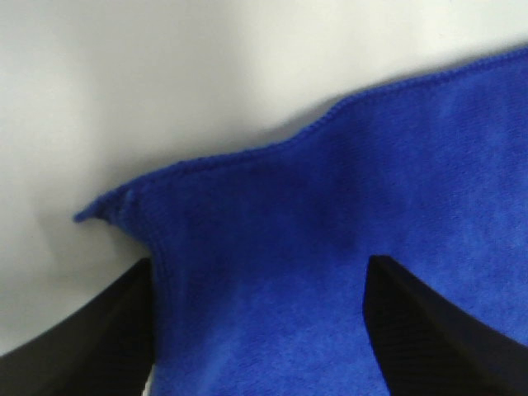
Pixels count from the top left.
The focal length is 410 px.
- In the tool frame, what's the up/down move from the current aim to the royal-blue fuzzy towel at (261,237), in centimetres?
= up 1.3
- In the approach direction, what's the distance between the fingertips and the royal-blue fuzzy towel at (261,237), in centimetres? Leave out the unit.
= 0.7
